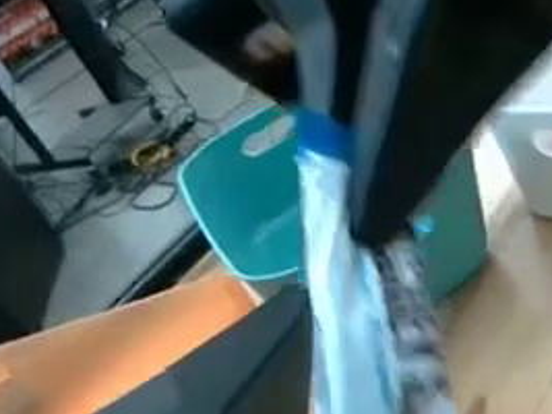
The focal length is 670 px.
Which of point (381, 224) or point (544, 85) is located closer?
point (381, 224)

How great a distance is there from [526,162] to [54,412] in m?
0.320

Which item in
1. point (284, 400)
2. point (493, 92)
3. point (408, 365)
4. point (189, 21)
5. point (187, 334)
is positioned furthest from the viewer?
point (187, 334)

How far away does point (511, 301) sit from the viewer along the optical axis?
341 mm

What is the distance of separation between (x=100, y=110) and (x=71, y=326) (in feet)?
11.782

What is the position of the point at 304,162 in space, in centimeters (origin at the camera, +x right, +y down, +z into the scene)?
(0.7, -1.0, 15.7)

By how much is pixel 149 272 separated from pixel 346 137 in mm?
384

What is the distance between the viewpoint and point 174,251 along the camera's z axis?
523mm

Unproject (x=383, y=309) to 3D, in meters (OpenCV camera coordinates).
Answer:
(0.022, 0.021, 0.134)

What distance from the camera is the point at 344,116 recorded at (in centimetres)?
15.6

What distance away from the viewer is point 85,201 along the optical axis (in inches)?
124.30

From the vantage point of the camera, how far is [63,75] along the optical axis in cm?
448.3

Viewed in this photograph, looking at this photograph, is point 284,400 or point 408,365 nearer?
point 284,400

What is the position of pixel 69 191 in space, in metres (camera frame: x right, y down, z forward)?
(-0.919, -0.072, 3.232)

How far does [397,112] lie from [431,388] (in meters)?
0.057

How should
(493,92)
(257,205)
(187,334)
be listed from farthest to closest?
(257,205) → (187,334) → (493,92)

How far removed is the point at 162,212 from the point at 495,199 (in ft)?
7.951

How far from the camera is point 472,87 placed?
0.149 metres

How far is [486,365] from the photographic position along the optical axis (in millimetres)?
317

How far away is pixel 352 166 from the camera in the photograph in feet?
0.476

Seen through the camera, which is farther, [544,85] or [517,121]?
[544,85]

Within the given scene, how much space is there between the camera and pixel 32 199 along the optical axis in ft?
9.252
